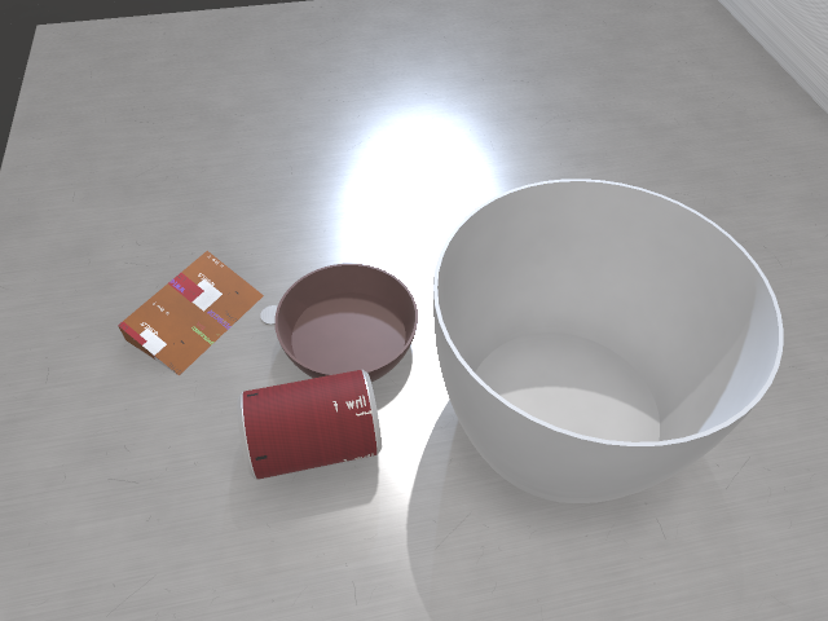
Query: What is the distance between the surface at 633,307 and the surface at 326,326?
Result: 0.296 m
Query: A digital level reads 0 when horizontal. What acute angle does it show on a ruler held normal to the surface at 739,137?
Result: 90°
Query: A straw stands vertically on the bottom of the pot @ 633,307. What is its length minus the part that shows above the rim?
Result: 0.167 m
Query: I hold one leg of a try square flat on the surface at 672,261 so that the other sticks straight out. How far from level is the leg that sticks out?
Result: 8°
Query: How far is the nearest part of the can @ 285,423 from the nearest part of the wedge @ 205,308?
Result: 0.095 m
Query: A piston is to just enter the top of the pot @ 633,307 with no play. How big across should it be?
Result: 0.244 m
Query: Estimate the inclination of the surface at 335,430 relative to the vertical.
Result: 45°
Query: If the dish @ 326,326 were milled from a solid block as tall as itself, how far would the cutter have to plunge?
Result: 0.032 m
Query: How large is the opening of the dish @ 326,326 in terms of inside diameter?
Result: 0.131 m
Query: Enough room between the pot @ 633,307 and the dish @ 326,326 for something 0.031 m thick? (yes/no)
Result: yes
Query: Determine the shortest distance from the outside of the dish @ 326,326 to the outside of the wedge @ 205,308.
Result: 0.048 m
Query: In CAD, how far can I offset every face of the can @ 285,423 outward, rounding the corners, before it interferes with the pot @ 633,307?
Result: 0.058 m
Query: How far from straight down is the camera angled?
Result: 39°
